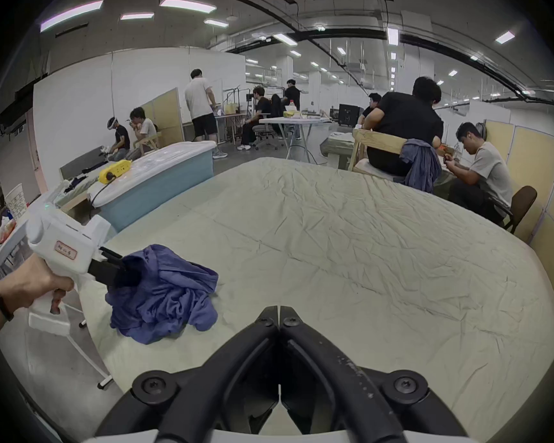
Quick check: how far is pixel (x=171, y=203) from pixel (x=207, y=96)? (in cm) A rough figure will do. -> 272 cm
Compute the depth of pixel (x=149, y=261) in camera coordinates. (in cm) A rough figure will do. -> 29 cm
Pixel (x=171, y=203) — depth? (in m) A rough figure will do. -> 0.65 m
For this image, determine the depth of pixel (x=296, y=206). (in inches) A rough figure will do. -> 24 in
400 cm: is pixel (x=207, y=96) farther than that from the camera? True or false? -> False
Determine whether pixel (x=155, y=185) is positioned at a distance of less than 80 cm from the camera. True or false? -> True
